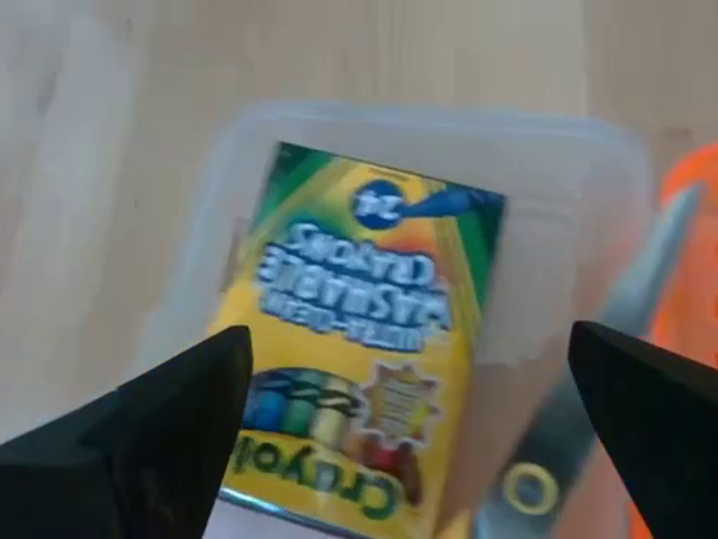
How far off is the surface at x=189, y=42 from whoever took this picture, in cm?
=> Around 22.3 cm
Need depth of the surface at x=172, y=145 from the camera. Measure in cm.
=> Around 20.9 cm
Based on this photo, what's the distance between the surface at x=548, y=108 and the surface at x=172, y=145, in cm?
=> Around 15.3 cm
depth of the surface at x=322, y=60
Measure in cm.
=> Around 20.4 cm
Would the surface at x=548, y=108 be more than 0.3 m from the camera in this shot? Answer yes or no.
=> No
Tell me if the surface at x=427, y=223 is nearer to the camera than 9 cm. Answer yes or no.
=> No
